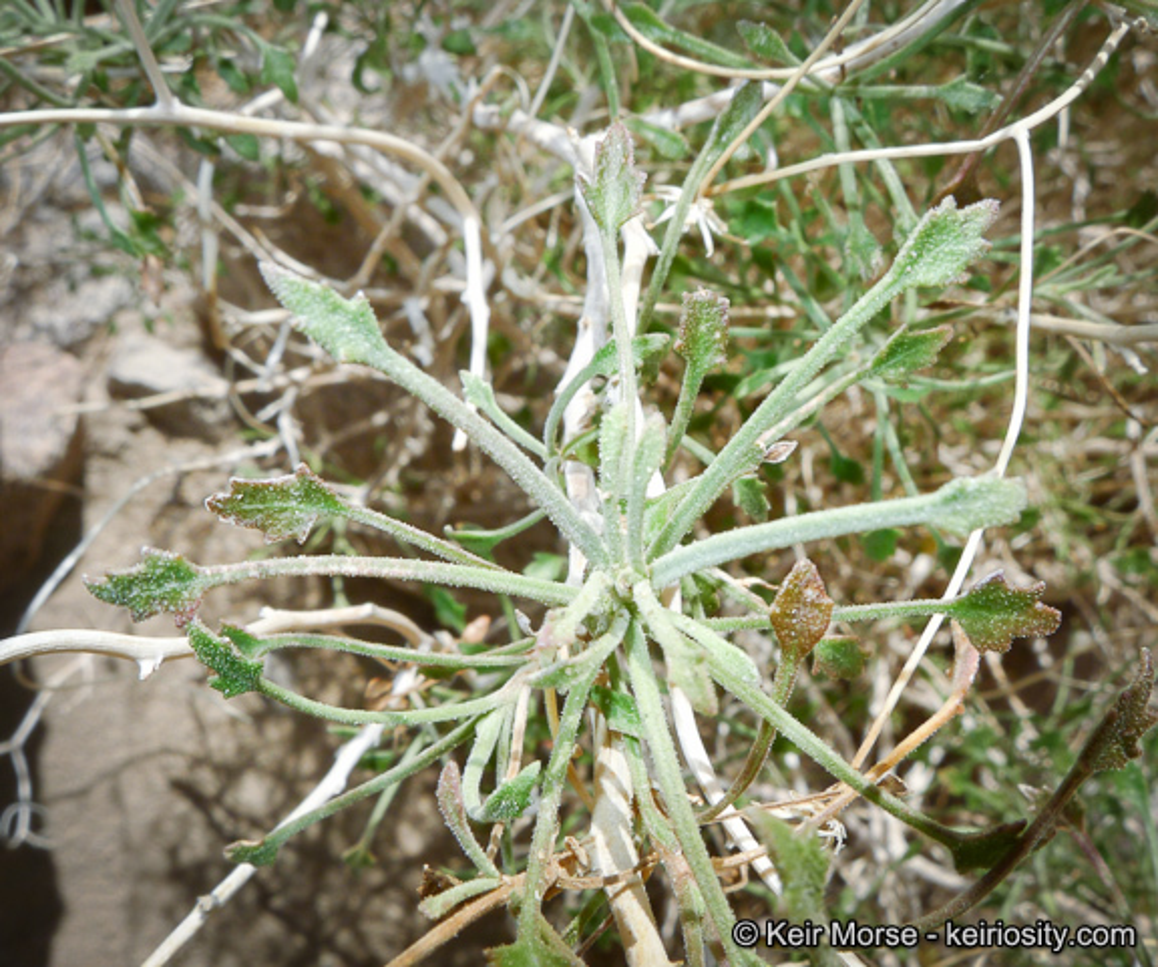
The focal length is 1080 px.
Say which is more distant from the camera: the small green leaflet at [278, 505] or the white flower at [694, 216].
the white flower

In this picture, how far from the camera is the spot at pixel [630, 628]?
79 millimeters

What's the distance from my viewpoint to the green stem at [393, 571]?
74 millimeters

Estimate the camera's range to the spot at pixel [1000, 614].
76 millimeters

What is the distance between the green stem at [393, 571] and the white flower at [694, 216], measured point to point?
45 millimeters

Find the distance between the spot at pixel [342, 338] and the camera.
75 millimeters

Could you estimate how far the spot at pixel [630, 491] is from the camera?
76 millimeters

